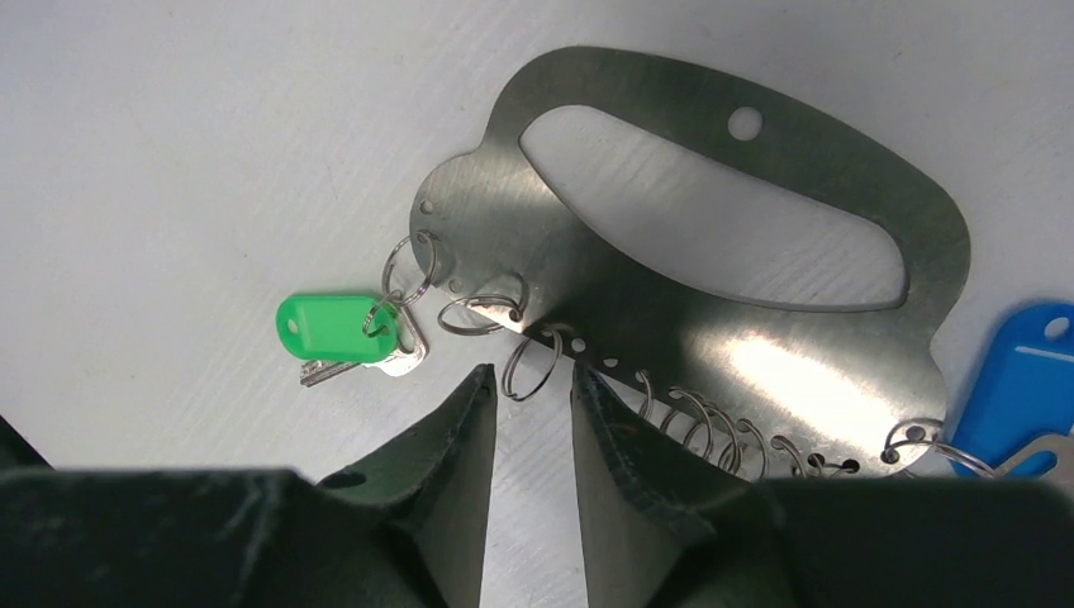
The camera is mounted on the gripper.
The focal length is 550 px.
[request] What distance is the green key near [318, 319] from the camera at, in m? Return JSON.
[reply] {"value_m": 0.178}
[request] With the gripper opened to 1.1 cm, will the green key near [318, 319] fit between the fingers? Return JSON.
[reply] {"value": false}
